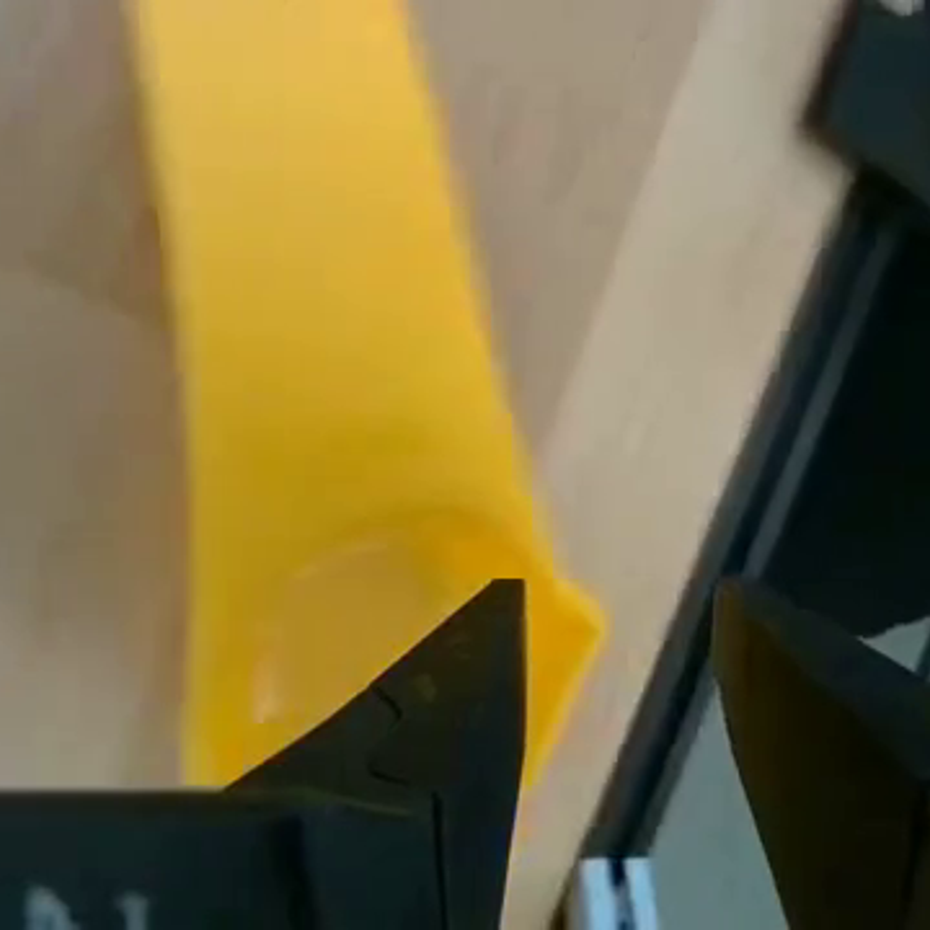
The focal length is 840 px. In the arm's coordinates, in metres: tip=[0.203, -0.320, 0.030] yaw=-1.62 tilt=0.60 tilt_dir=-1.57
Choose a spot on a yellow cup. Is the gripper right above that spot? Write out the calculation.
Yellow cup: pixel (357, 479)
Where the gripper would land: (492, 541)
Error right in the picture ≈ -0.022 m
Error up in the picture ≈ 0.014 m
Picture right, in the arm's axes = (cos(yaw), sin(yaw)) = (cos(-1.62), sin(-1.62)) = (-0.049, -0.999)
Picture up, in the arm's axes = (-sin(yaw), cos(yaw)) = (0.999, -0.049)
Move = error right × picture right + error up × picture up = -0.022 × (-0.049, -0.999) + 0.014 × (0.999, -0.049) = (0.015, 0.021) m
New position = tip + move = (0.203, -0.320) + (0.015, 0.021) = (0.218, -0.299) m
Distance to move = √(0.015² + 0.021²) = 0.026 m
Lined up (within 0.02 m)? 0.026 ≥ 0.02, so no
